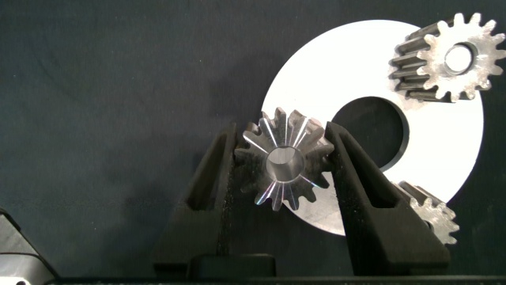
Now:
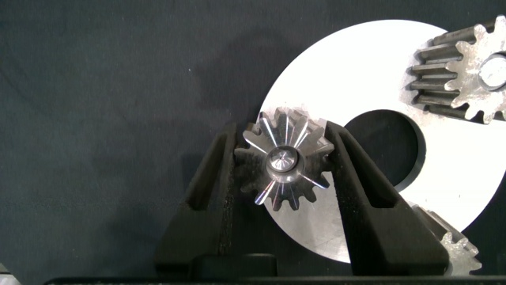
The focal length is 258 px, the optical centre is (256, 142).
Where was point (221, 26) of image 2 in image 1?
[229, 23]
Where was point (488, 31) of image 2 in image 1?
[449, 25]
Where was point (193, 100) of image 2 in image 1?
[203, 88]
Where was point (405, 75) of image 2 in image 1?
[388, 66]
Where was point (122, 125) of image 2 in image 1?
[140, 109]
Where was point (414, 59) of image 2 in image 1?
[395, 53]
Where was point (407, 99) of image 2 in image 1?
[390, 87]
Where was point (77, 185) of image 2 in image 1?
[98, 163]
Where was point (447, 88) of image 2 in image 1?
[419, 73]
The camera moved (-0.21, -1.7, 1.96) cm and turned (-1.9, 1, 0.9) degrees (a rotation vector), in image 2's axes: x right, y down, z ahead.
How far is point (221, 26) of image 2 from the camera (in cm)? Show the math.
Same point in image 1: (229, 23)
Lens distortion: small
With the camera's turn undone = (229, 23) rotated by (1.9, -1, -0.9) degrees = (222, 13)
Parallax in y = 13 - 26 = -13 px
Pixels from centre = 13 - 142 = -129 px
Depth = (focal length * move down - pixels from centre * move ahead) / parallax = (258 * (-1.7) - (-129) * 1.96) / (-13) = (-438.6 - (-252.84)) / (-13) = -185.76 / (-13) = 14.3 cm
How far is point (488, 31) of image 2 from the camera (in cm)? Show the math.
Same point in image 1: (449, 25)
Lens distortion: small
With the camera's turn undone = (449, 25) rotated by (1.9, -1, -0.9) degrees = (443, 13)
Parallax in x = 443 - 488 = -45 px
Pixels from centre = 443 - 256 = 187 px
Depth = (focal length * move right - pixels from centre * move ahead) / parallax = (258 * (-0.21) - 187 * 1.96) / (-45) = (-54.18 - 366.52) / (-45) = -420.7 / (-45) = 9.3 cm
